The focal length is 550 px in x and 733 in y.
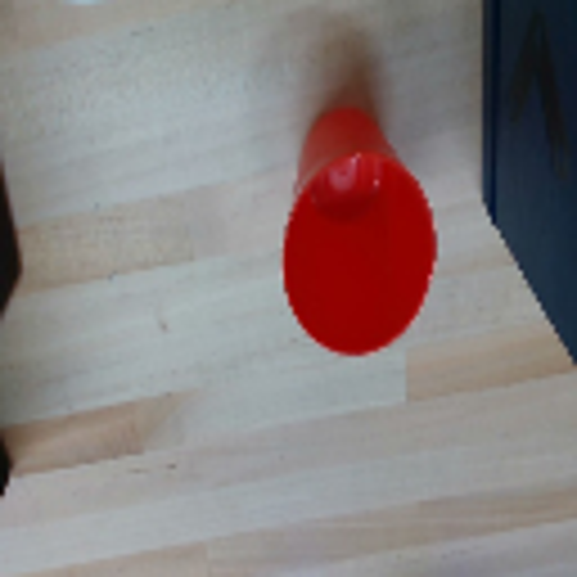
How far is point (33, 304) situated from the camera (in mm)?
362

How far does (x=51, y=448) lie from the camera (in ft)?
1.334

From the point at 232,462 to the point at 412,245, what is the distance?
0.200 metres

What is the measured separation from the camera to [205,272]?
35.5 cm

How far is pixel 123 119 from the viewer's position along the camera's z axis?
0.319m

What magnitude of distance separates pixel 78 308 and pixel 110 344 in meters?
0.027

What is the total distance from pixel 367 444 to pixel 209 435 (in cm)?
11.5

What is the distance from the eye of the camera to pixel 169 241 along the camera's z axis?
1.138 ft

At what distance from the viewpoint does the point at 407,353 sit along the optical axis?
379mm

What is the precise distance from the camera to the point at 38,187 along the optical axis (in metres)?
0.333

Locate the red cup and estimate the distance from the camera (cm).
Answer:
[358, 245], 31.9 cm

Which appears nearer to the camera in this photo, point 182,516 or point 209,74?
point 209,74

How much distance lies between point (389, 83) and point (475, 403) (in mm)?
183

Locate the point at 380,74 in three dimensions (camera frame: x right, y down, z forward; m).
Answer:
(0.051, -0.089, 0.312)

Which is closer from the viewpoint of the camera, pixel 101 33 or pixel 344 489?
pixel 101 33

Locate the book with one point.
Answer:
[538, 160]

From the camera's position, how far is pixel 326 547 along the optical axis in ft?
1.462

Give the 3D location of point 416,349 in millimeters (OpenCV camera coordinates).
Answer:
(87, 32, 378)
